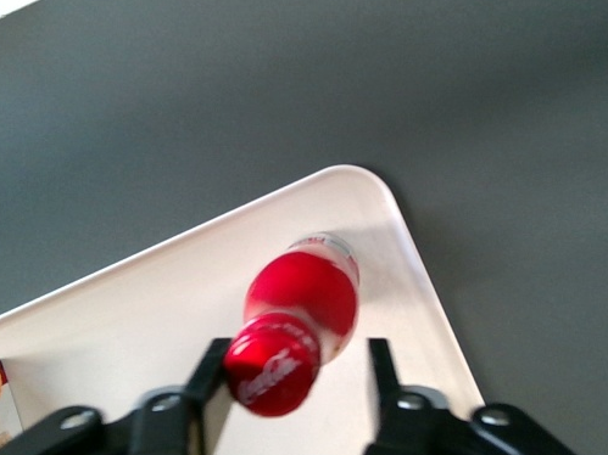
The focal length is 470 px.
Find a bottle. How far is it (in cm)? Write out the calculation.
Location: (302, 297)
Endpoints: (248, 288), (335, 355)
Apparent size = √((335 - 248)² + (355 - 288)²) = 110 px
Real size ≈ 4.3 cm
Depth = focal length × real size / apparent size = 470 × 4.3 / 110 = 18.4 cm
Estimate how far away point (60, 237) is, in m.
0.329
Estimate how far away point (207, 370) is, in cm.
12.8
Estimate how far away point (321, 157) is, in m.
0.313
